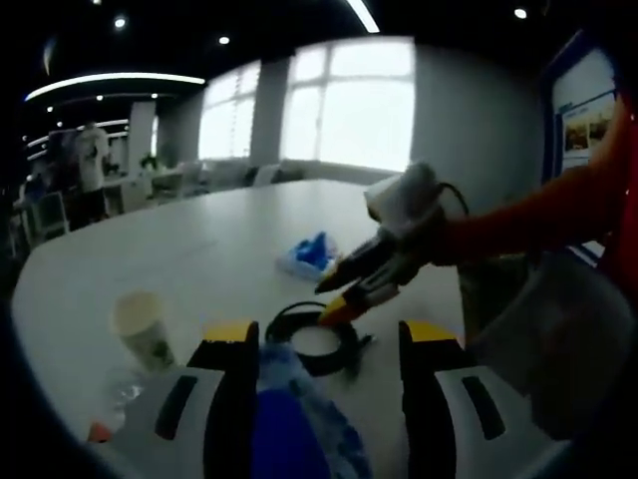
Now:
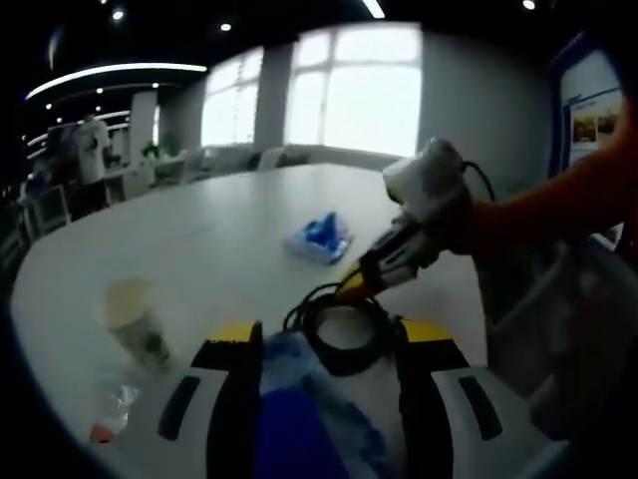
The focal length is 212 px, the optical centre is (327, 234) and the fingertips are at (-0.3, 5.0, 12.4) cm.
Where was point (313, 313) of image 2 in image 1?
[301, 326]
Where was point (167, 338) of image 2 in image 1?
[172, 346]
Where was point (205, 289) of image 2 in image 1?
[205, 303]
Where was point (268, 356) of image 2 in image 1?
[262, 360]
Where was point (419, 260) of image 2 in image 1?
[400, 277]
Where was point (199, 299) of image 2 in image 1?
[199, 312]
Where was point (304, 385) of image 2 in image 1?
[291, 388]
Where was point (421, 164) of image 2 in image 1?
[400, 185]
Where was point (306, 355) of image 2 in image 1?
[293, 361]
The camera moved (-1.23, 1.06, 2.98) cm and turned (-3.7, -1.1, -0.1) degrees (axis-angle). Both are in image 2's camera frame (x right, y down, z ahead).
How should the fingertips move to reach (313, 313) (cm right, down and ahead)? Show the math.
Same point in image 1: (301, 326)
Lens distortion: small
Corrected for the turn = (301, 326) rotated by (3.7, 1.1, 0.1) degrees = (306, 310)
Shift in x = 306 - 313 = -7 px, too small to triangulate
Depth by eye ~ 23.3 cm
Right of the camera ~ -1.6 cm
Down from the camera ~ 9.2 cm
Offset = (right, down, depth) - fingertips = (-1.6, 9.2, 23.3) - (-0.3, 5.0, 12.4) = (-1.3, 4.2, 10.9) cm
Is that point where the fingertips would close? no
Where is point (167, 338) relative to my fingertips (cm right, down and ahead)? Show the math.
Same point in image 1: (172, 346)
Lens distortion: too large to triangulate
Depth by eye ~ 16.5 cm
Right of the camera ~ -17.9 cm
Down from the camera ~ 11.7 cm
Offset = (right, down, depth) - fingertips = (-17.9, 11.7, 16.5) - (-0.3, 5.0, 12.4) = (-17.6, 6.7, 4.1) cm
Is that point where the fingertips would close? no
